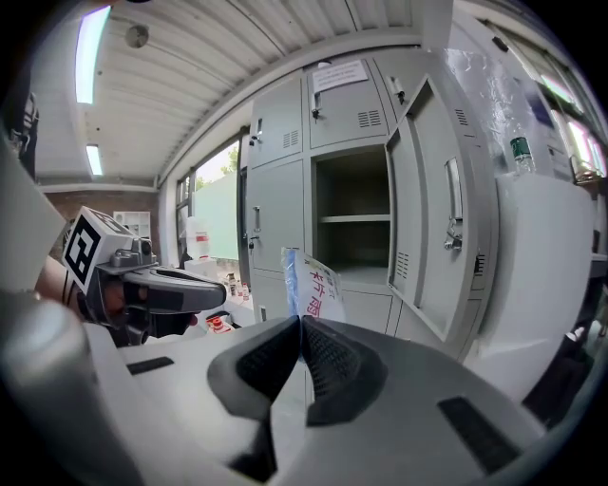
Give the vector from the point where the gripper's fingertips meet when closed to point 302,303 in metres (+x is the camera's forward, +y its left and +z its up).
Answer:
(0.013, -0.006, 0.002)

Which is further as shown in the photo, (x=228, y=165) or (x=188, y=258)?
(x=228, y=165)

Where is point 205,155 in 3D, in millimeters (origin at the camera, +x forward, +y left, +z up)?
(2042, 1758, 1606)

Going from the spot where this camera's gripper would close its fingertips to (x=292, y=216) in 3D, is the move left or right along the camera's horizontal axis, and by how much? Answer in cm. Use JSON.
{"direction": "left", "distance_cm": 3.3}

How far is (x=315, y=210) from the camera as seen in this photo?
48.4 centimetres

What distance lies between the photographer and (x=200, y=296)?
119mm

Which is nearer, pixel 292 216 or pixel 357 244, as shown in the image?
pixel 292 216

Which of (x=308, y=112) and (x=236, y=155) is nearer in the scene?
(x=308, y=112)

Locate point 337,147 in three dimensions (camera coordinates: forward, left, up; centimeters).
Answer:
(40.6, -11.1, 31.3)

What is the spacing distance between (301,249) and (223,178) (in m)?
2.030

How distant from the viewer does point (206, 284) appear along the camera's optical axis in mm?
131

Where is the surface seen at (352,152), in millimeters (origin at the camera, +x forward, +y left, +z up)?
(401, -159, 296)

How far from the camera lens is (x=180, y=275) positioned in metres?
0.138

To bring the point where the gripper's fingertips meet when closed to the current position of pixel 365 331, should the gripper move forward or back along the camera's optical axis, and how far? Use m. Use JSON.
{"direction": "back", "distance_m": 0.032}

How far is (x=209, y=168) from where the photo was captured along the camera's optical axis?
2.078m

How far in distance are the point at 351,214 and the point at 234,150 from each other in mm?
1990

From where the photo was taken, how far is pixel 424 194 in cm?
21.4

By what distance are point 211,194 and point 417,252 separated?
2602 millimetres

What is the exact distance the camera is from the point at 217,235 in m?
2.000

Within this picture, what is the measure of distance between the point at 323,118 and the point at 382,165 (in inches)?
11.86

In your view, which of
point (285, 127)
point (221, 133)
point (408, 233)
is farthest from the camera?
point (221, 133)

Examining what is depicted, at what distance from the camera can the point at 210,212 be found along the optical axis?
2.056m

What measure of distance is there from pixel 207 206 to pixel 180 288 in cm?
257.3

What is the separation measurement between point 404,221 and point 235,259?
1942 millimetres

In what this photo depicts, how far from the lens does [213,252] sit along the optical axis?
6.904ft

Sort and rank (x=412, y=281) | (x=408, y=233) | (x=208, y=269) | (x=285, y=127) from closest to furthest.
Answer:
1. (x=412, y=281)
2. (x=408, y=233)
3. (x=285, y=127)
4. (x=208, y=269)

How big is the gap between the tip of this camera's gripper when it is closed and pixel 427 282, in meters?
0.263
